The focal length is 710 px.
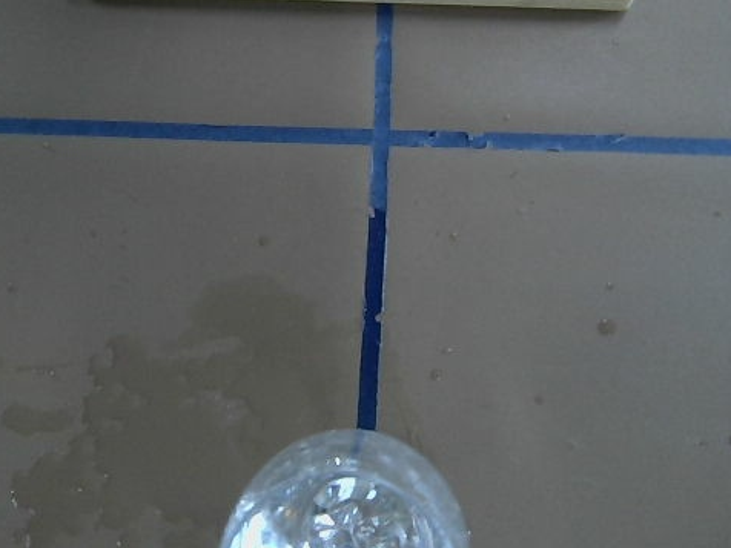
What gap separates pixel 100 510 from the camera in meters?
0.375

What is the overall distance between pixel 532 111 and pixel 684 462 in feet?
0.675

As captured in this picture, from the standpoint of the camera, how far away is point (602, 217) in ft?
1.295

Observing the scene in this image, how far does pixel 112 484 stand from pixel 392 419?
5.99 inches

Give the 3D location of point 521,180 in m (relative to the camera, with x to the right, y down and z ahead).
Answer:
(0.087, -0.053, 0.399)

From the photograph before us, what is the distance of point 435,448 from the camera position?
1.233ft

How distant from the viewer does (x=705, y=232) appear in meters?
0.392

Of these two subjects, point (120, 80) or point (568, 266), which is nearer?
point (568, 266)

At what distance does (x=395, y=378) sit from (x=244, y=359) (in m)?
0.082

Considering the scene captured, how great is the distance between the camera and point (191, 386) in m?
0.385

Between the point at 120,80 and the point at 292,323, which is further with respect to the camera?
the point at 120,80

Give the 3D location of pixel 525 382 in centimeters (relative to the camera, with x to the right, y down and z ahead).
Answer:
(8.5, 5.8, 38.0)

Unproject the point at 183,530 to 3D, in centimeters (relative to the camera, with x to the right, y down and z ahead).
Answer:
(-9.5, 13.4, 37.2)

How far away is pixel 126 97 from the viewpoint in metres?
0.415

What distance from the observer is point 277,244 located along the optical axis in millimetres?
397

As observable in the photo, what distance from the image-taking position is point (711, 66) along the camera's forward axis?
408 millimetres

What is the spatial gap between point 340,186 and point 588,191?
0.456ft

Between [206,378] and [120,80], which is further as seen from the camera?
[120,80]

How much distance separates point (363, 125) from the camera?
408 mm

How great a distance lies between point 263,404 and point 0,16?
0.941 ft

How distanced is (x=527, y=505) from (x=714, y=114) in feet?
0.791
